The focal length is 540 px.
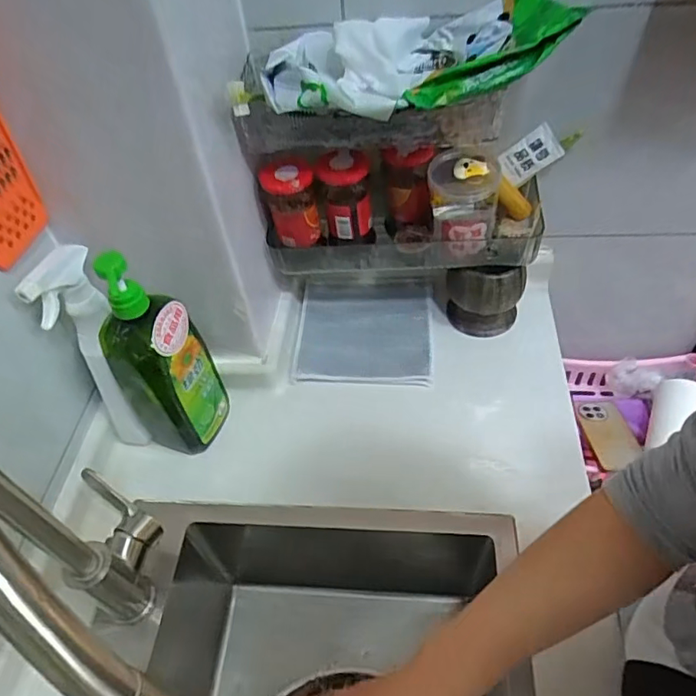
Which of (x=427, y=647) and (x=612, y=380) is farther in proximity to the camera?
(x=612, y=380)

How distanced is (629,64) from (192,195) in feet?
1.621

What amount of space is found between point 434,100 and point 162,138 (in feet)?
0.849

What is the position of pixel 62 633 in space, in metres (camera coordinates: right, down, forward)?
(-0.122, 0.122, 0.233)

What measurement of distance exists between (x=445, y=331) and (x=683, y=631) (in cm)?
47.9

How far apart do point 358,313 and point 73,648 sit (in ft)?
2.103

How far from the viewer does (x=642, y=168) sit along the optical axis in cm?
71.3

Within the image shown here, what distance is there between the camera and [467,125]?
22.71 inches

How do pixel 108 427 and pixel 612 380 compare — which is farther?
pixel 612 380

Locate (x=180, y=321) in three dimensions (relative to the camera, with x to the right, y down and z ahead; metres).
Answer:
(-0.178, -0.028, 0.579)

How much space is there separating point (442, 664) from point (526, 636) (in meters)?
0.068

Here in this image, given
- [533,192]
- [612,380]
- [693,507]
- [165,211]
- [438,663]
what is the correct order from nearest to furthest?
[693,507] < [438,663] < [165,211] < [533,192] < [612,380]

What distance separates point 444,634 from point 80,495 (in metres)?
0.469

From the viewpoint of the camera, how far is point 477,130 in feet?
1.918

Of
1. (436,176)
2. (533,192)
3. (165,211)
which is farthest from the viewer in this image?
(533,192)

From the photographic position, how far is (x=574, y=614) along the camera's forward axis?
0.394 metres

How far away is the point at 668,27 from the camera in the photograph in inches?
22.95

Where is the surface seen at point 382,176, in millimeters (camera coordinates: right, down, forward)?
(43, -211, 669)

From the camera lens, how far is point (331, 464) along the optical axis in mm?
758

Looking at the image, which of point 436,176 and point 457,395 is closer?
point 436,176

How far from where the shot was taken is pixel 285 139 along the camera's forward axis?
1.947ft

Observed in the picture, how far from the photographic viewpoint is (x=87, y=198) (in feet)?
1.808

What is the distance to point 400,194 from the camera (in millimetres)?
700
